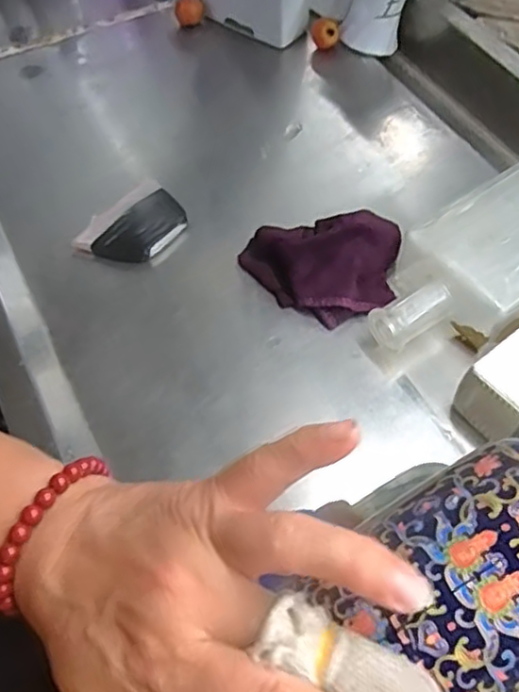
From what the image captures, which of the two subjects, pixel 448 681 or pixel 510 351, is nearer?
pixel 448 681

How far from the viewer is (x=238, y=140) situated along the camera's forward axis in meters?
0.56

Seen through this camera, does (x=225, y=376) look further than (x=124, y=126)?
No

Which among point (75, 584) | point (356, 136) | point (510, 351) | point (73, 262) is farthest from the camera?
point (356, 136)

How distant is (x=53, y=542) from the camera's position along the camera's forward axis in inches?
9.62

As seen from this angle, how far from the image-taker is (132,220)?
0.50 m

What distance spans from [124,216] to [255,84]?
0.668 ft

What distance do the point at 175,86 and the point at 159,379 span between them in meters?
0.32

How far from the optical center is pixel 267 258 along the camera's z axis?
446 mm

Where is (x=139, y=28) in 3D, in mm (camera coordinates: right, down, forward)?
(-123, -325, 658)

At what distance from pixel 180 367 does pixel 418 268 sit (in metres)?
0.18

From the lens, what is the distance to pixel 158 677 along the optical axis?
200mm

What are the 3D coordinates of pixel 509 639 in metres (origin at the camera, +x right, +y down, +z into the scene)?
(0.084, 0.098, 0.215)

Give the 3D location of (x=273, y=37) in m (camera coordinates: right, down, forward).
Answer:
(0.013, -0.297, 0.614)

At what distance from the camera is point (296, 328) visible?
0.44 meters

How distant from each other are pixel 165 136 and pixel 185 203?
0.293 feet

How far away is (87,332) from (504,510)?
306mm

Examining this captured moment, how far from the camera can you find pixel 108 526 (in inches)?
9.50

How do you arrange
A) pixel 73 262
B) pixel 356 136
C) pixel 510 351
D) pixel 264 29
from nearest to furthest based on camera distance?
pixel 510 351 < pixel 73 262 < pixel 356 136 < pixel 264 29

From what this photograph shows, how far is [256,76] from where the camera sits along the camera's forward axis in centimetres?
60.6

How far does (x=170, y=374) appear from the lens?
0.42m

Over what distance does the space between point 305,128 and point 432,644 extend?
450 mm
